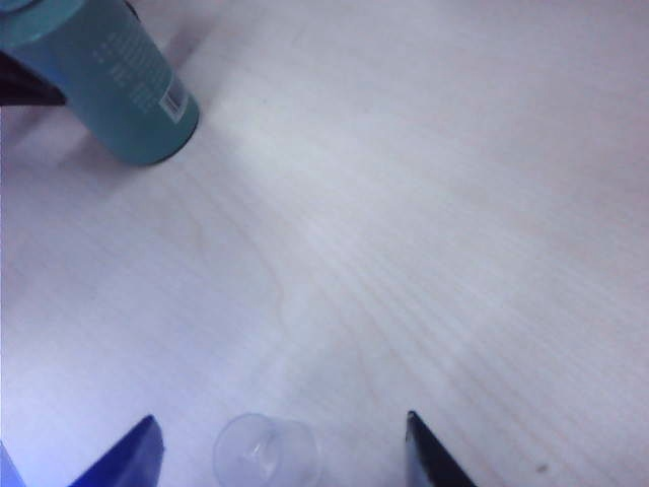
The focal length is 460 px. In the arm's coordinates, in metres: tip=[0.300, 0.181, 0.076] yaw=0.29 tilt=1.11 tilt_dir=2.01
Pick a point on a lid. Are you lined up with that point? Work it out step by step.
Lid: at (265, 450)
Spot straight below the gripper: (346, 451)
Gap right in the image ~ -0.026 m
Gap up in the image ~ 0.000 m
Image right, in the arm's axes = (cos(yaw), sin(yaw)) = (cos(0.29), sin(0.29)) = (0.958, 0.286)
Image up, in the arm's axes = (-sin(yaw), cos(yaw)) = (-0.286, 0.958)
Move = gap right * image right + gap up * image up = -0.026 * (0.958, 0.286) + 0.000 * (-0.286, 0.958) = (-0.025, -0.007) m
Goal = tip + move = (0.300, 0.181) + (-0.025, -0.007) = (0.275, 0.174) m
Distance to move = sqrt((-0.025)**2 + (-0.007)**2) = 0.026 m
Lined up (within 0.02 m)? 0.026 >= 0.02, so no
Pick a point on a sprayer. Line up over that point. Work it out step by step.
Sprayer: at (123, 86)
Spot straight below the gripper: (346, 451)
Gap right in the image ~ -0.075 m
Gap up in the image ~ 0.123 m
Image right, in the arm's axes = (cos(yaw), sin(yaw)) = (cos(0.29), sin(0.29)) = (0.958, 0.286)
Image up, in the arm's axes = (-sin(yaw), cos(yaw)) = (-0.286, 0.958)
Move = gap right * image right + gap up * image up = -0.075 * (0.958, 0.286) + 0.123 * (-0.286, 0.958) = (-0.107, 0.096) m
Goal = tip + move = (0.300, 0.181) + (-0.107, 0.096) = (0.193, 0.277) m
Distance to move = sqrt((-0.107)**2 + 0.096**2) = 0.144 m
Lined up before the move (within 0.02 m)? 0.144 >= 0.02, so no
